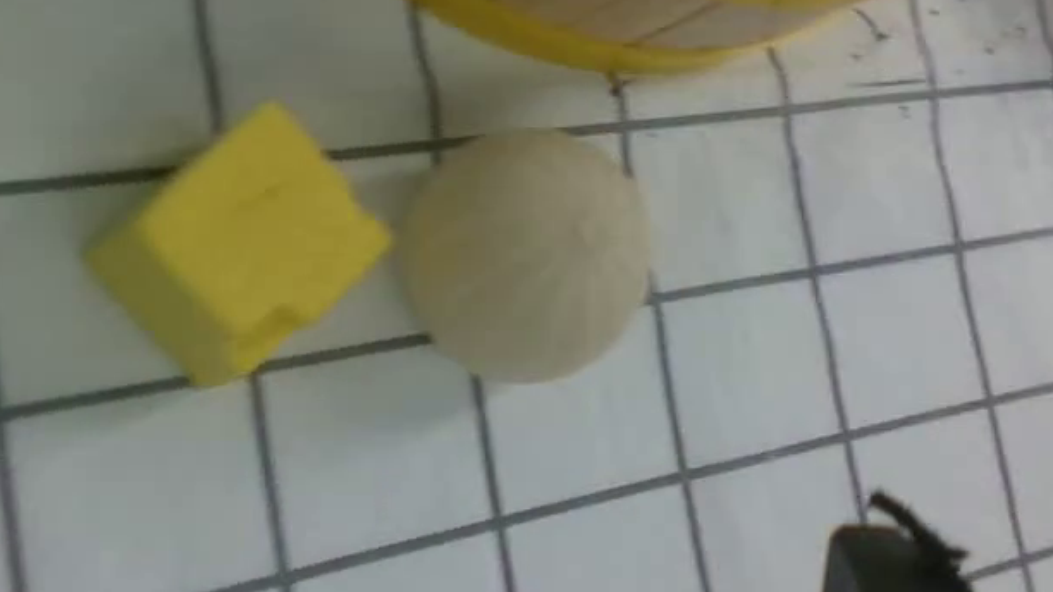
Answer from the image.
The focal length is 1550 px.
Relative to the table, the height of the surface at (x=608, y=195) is 0.04 metres.
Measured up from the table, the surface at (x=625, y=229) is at 0.04 metres.
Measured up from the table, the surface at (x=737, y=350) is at 0.00 metres.
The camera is 0.28 metres above the table.
